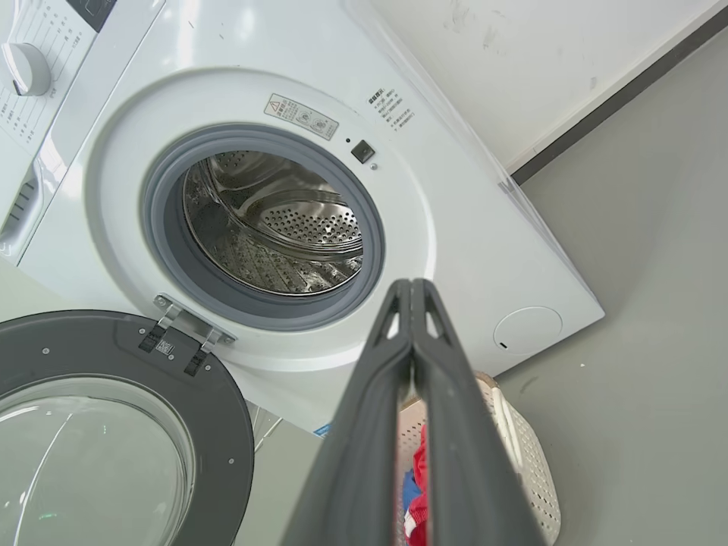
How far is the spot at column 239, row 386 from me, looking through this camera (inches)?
28.7 in
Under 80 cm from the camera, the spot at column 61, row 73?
yes
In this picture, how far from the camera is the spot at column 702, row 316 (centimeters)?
47.9 cm
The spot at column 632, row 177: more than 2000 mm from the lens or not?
no
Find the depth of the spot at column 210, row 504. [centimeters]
59.2 cm
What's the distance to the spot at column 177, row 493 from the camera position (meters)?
0.570 m
